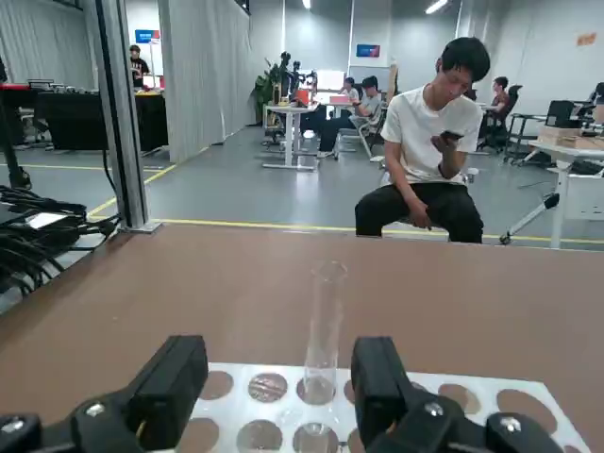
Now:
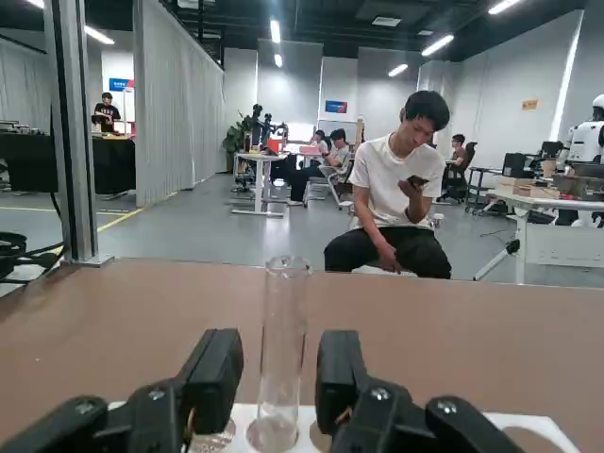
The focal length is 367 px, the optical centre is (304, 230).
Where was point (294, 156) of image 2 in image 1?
[324, 106]
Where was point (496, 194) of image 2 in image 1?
[538, 146]
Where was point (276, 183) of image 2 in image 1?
[305, 135]
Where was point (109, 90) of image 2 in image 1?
[136, 42]
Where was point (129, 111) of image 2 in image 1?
[157, 64]
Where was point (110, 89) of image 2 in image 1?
[137, 41]
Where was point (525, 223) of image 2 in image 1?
[566, 176]
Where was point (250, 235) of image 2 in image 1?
[281, 190]
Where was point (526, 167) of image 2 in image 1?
[573, 116]
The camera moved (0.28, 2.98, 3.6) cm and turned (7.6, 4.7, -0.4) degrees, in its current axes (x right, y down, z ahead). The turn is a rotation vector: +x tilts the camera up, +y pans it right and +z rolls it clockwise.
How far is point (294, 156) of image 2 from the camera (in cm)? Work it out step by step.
In image 1: (324, 106)
Lens distortion: small
Without the rotation = (324, 106) rotated by (-7.6, -4.7, 0.4) degrees = (294, 158)
Parallax in y = 158 - 156 = 2 px, too small to triangulate
Depth by eye ~ 538.0 cm
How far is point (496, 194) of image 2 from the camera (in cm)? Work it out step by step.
In image 1: (538, 146)
Lens distortion: small
Without the rotation = (538, 146) rotated by (-7.6, -4.7, 0.4) degrees = (494, 200)
Parallax in y = 200 - 194 = 6 px, too small to triangulate
Depth by eye ~ 240.7 cm
